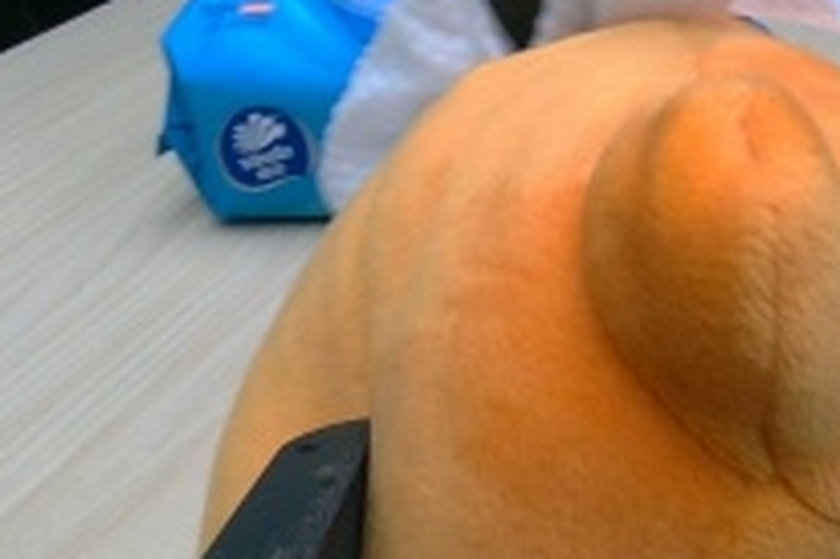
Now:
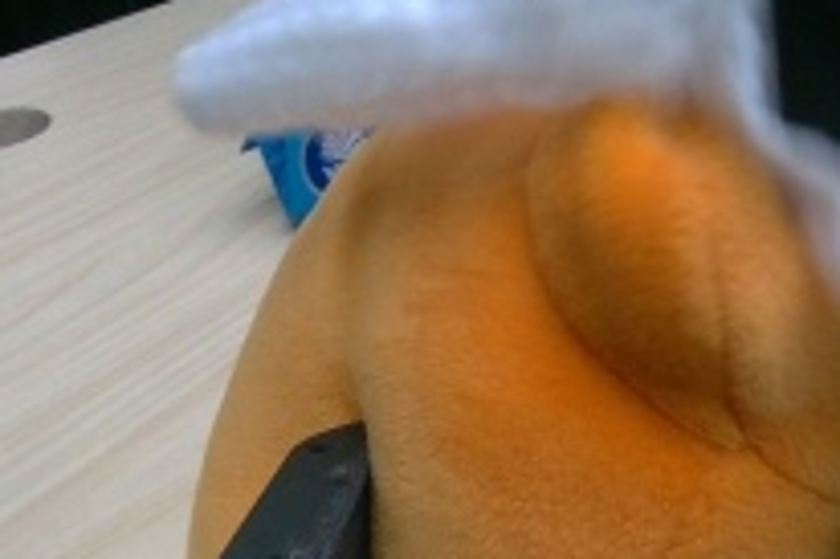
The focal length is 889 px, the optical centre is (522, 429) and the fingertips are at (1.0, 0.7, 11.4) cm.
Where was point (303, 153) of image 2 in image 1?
[218, 147]
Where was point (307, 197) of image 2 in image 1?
[234, 193]
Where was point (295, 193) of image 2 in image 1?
[219, 191]
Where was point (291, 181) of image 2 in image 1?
[211, 179]
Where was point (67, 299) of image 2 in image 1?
[2, 327]
